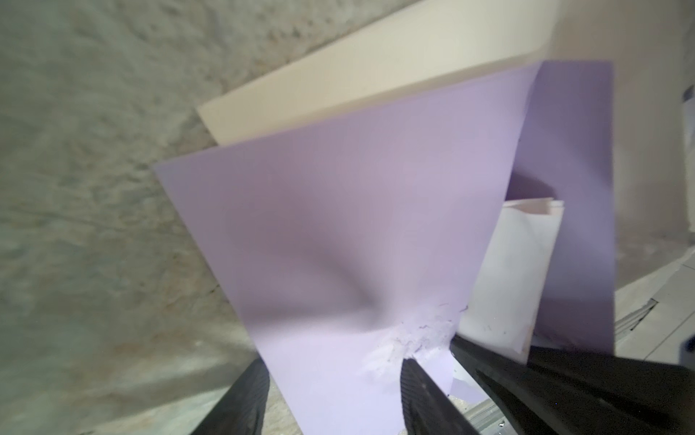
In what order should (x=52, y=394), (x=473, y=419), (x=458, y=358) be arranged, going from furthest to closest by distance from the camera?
(x=473, y=419), (x=458, y=358), (x=52, y=394)

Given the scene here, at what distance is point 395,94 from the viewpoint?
62mm

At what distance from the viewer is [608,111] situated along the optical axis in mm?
70

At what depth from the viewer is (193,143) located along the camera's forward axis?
2.07 inches

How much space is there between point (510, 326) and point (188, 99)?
0.451ft

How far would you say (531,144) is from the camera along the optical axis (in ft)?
0.259

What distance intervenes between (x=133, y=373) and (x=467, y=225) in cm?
12.1

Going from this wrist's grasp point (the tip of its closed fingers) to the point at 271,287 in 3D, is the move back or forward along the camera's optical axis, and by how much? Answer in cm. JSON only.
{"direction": "back", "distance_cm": 1.8}

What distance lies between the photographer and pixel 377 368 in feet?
0.407

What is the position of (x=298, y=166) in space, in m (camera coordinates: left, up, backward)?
(0.009, 0.015, -0.061)

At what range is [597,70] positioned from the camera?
68 millimetres

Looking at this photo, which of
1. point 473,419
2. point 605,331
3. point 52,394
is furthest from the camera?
point 473,419

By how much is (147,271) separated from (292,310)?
43 millimetres

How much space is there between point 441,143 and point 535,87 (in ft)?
0.115

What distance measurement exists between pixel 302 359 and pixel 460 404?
0.197 m

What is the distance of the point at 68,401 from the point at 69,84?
0.264 ft

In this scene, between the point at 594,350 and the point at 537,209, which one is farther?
the point at 594,350

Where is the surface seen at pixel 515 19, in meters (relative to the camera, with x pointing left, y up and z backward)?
(-0.048, 0.053, -0.065)

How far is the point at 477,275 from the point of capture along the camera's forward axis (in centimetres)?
11.5

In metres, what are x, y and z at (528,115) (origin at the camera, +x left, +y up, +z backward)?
(-0.061, 0.034, -0.076)

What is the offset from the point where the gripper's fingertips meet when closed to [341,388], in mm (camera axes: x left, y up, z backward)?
(-4, -21, -26)

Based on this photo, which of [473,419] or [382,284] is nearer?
[382,284]

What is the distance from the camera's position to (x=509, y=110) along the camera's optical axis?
0.241 ft

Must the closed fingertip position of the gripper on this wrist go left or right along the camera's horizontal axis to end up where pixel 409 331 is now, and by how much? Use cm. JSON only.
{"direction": "right", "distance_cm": 3.7}

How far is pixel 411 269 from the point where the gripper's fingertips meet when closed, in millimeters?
48

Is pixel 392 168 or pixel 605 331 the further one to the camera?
pixel 605 331

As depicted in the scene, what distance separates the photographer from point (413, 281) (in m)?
0.100
